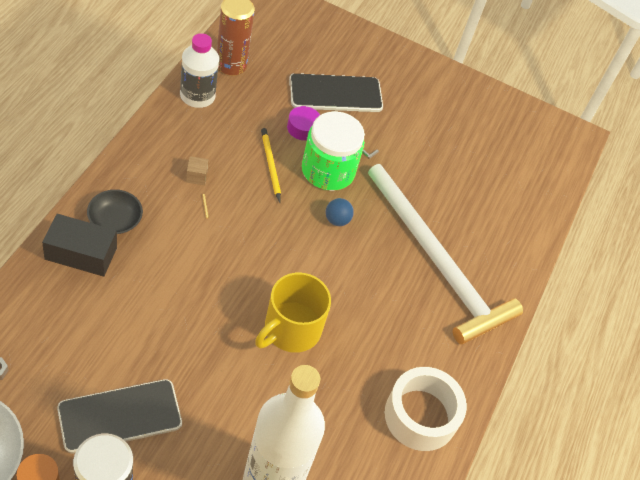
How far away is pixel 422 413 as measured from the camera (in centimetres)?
133.1

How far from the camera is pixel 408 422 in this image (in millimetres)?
1267

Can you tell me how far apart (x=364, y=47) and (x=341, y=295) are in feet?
1.699

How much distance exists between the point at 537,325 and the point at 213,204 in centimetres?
105.0

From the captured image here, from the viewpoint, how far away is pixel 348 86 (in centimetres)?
164.6

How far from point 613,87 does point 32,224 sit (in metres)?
1.622

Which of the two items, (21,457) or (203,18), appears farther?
(203,18)

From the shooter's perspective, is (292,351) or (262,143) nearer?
(292,351)

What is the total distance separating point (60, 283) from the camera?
53.45 inches

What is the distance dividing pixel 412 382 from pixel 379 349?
0.081 m

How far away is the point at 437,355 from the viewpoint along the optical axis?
1.386m

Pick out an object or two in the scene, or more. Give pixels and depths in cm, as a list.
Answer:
- bowl (115, 210): 143.6 cm
- phone (336, 92): 163.4 cm

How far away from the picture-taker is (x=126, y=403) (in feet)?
4.147

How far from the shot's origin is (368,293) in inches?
56.20

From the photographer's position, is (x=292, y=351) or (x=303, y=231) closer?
(x=292, y=351)

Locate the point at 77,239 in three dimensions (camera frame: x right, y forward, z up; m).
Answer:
(-0.336, 1.350, 0.001)

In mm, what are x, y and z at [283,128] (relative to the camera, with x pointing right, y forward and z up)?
(-59, 1582, 181)

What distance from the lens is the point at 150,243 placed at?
4.651 ft
